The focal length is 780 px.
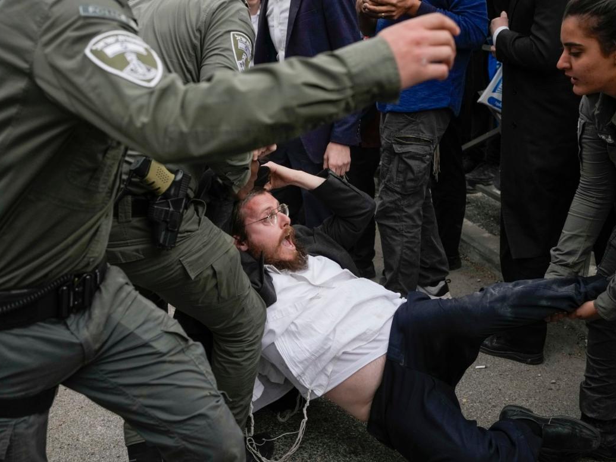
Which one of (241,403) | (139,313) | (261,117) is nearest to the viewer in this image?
(261,117)

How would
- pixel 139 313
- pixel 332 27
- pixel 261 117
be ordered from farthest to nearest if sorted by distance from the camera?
1. pixel 332 27
2. pixel 139 313
3. pixel 261 117

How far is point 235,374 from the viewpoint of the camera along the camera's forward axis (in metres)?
2.78

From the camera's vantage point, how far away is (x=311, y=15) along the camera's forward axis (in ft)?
12.7

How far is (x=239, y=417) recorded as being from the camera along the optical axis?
2862 mm

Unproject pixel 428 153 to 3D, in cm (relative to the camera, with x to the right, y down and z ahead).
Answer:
(58, -38, 378)

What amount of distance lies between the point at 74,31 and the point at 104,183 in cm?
43

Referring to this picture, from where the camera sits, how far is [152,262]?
8.33 ft

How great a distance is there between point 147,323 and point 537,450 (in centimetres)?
151

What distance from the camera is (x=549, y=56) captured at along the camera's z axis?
3.37 m

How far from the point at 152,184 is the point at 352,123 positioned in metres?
1.67

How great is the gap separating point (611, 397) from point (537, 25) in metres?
1.61

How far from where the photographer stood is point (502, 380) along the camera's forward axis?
3.54m

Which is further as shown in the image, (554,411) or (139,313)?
(554,411)

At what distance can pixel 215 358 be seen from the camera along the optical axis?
9.20 feet

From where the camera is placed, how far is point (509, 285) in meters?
2.75

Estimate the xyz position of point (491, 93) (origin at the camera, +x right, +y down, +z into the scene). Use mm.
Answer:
(1006, -756, 4283)

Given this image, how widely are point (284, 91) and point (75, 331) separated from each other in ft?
2.70

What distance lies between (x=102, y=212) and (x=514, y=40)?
89.5 inches

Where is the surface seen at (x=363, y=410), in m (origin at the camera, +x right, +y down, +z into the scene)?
(0.20, 0.65, 2.83)

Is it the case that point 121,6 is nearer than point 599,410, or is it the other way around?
point 121,6

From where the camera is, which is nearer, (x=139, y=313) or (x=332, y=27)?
(x=139, y=313)

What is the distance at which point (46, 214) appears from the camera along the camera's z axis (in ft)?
5.89
